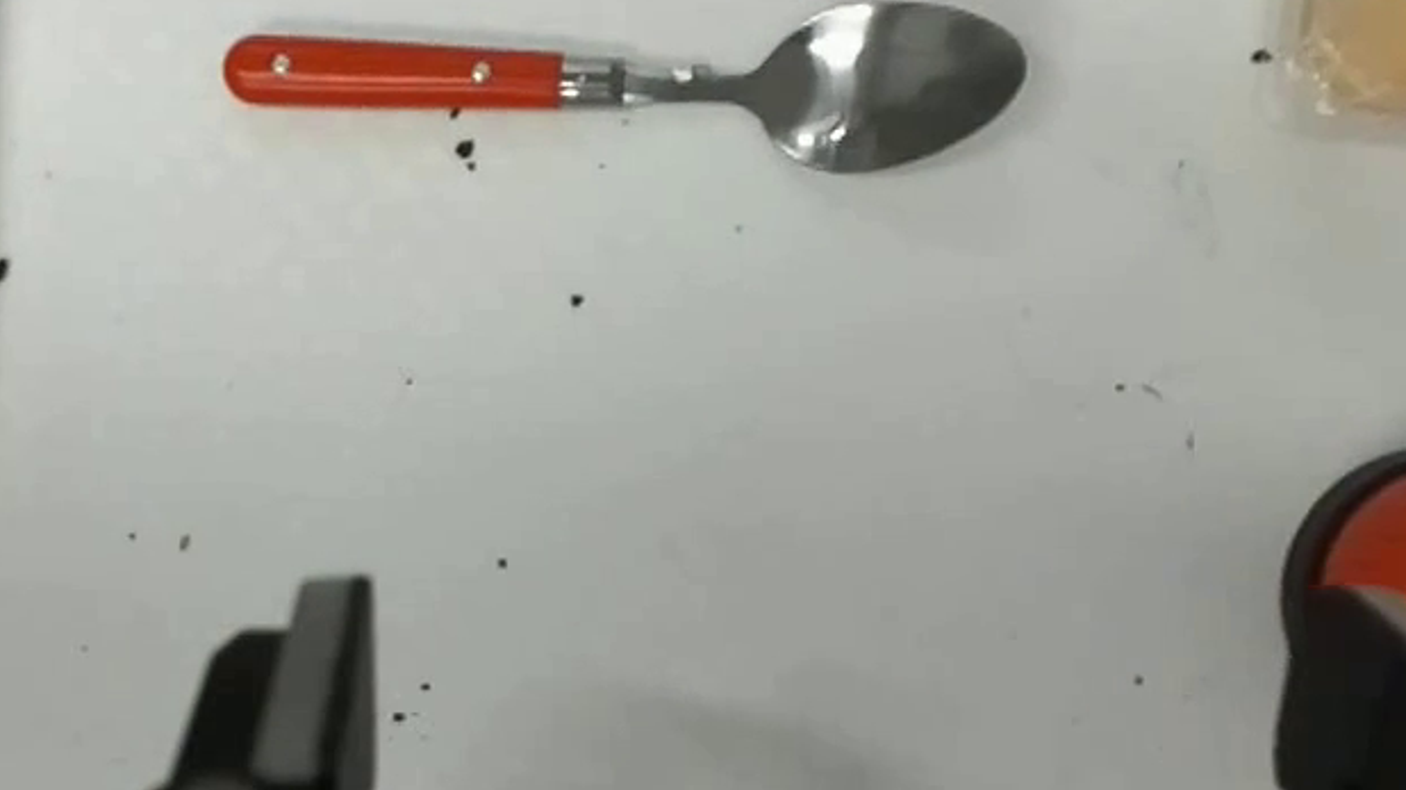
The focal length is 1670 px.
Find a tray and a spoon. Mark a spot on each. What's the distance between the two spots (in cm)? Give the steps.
Tray: pixel (815, 472), depth ~ 41.1 cm
Spoon: pixel (897, 73), depth ~ 38.3 cm
Difference in the image plane ~ 9.3 cm
Depth difference = 41.1 - 38.3 = 2.8 cm
Total distance = sqrt(difference in the image plane**2 + depth difference**2) = sqrt(9.3**2 + 2.8**2) = 9.7 cm
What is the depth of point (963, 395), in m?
0.407
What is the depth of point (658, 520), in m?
0.417
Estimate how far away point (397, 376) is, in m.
0.426
